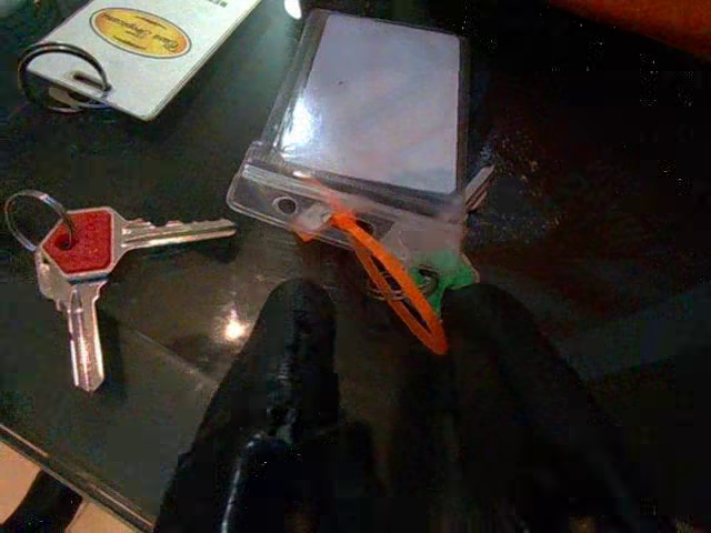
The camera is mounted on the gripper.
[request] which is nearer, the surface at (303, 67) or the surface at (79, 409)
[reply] surface at (79, 409)
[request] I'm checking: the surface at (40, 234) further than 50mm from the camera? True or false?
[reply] true
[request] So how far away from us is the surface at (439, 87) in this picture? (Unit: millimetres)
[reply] 151
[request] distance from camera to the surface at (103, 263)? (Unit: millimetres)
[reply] 117
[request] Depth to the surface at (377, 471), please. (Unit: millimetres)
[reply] 96
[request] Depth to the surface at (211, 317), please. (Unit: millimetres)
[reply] 120
